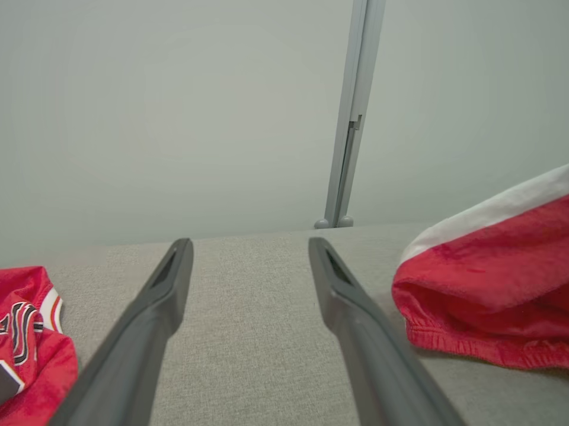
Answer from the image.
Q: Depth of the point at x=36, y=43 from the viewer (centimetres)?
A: 47.8
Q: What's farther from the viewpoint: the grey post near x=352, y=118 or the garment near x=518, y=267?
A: grey post
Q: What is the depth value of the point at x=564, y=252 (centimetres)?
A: 20.8
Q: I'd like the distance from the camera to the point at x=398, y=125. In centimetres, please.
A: 73.9
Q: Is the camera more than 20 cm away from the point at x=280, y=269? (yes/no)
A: yes
